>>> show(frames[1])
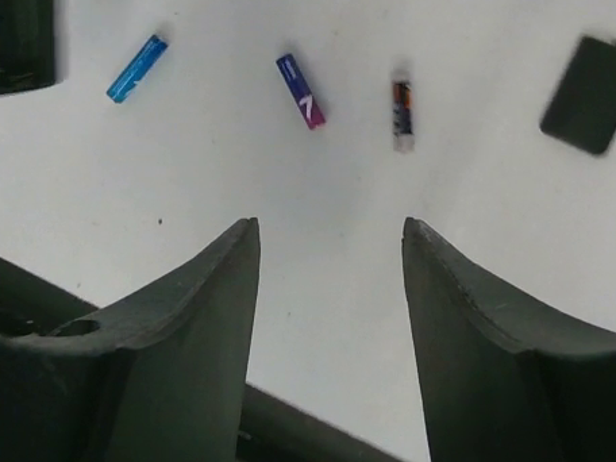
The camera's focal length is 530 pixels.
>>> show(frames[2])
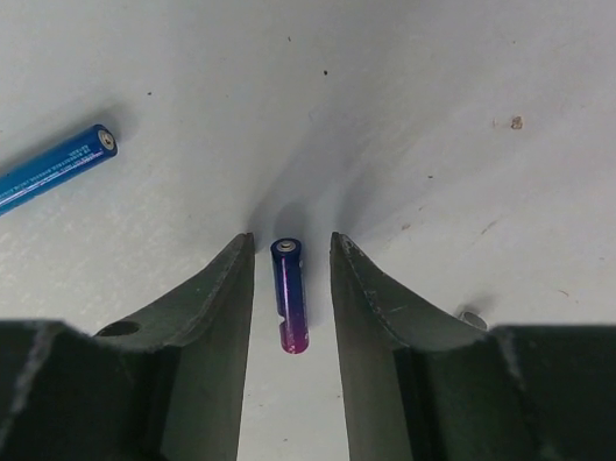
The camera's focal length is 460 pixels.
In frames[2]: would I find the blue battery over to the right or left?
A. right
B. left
B. left
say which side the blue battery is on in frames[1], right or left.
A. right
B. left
B. left
